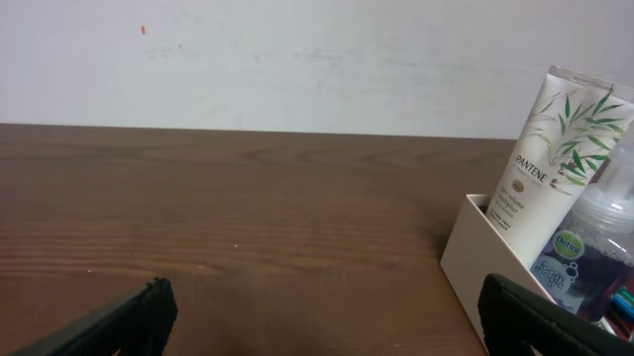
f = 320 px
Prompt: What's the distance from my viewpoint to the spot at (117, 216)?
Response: 37.3 centimeters.

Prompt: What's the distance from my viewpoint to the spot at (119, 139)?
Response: 53.9 centimeters.

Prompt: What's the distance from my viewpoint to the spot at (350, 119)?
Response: 62.4 centimeters.

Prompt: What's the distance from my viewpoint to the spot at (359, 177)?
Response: 49.5 centimeters.

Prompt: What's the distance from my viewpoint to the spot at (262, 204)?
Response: 41.7 centimeters.

